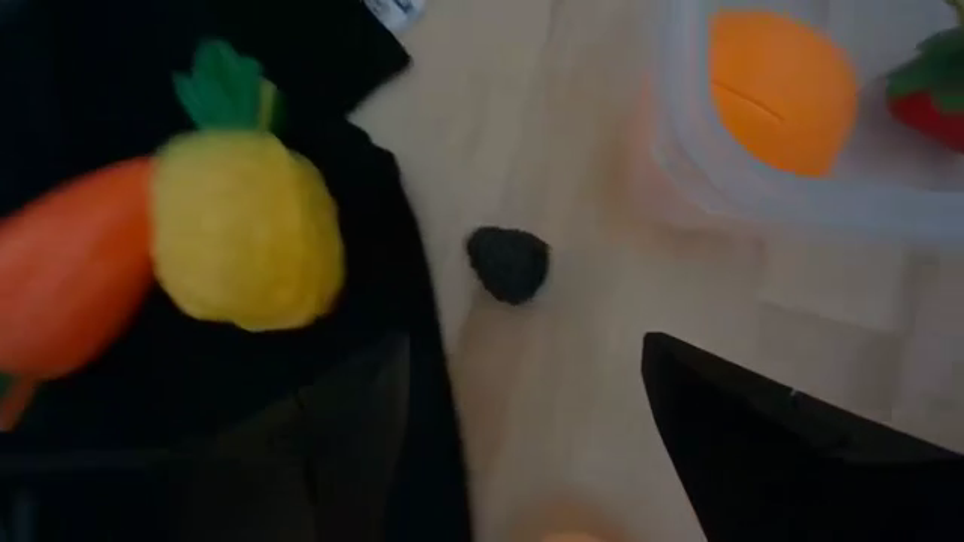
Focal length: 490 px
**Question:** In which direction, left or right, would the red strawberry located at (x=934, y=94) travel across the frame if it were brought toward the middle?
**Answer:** Left

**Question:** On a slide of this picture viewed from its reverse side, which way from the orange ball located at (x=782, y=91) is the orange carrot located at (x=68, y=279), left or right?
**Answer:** Right

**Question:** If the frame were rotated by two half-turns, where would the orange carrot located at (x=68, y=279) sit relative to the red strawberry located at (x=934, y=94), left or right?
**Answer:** Left

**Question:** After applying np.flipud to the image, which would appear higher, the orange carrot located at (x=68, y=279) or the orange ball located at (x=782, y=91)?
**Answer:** The orange carrot

